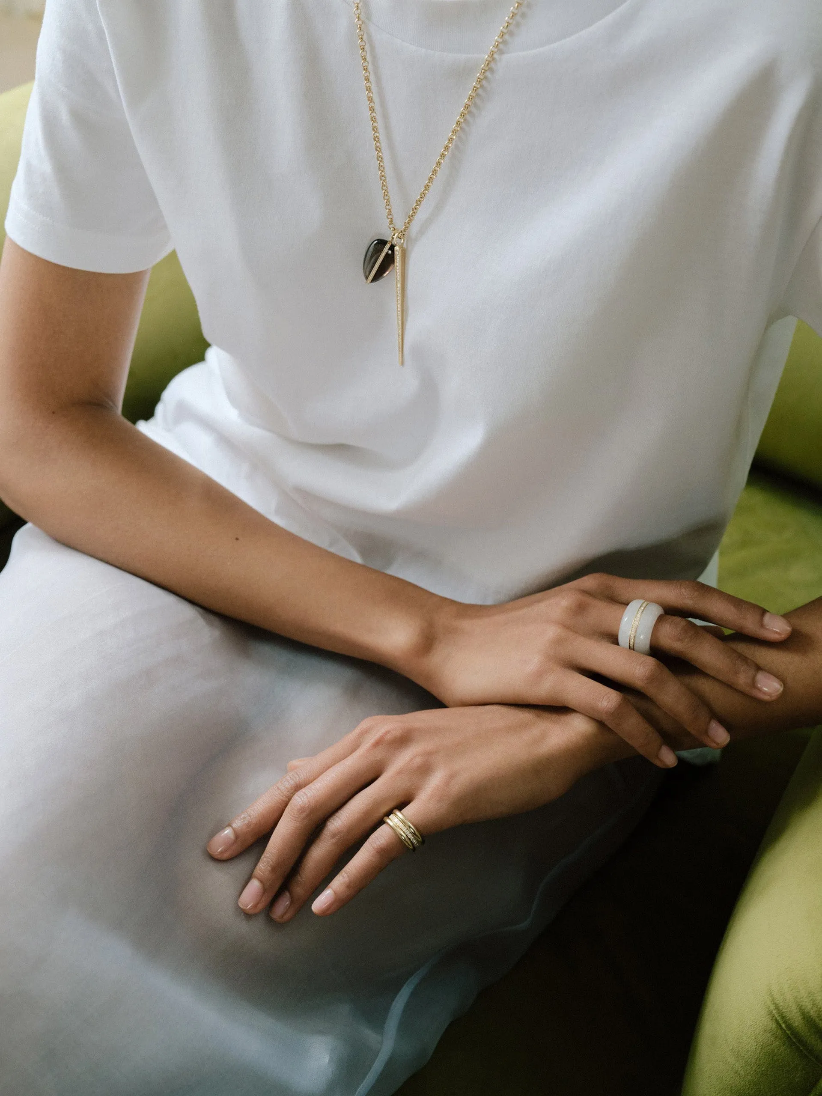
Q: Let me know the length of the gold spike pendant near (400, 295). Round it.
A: ~6cm.
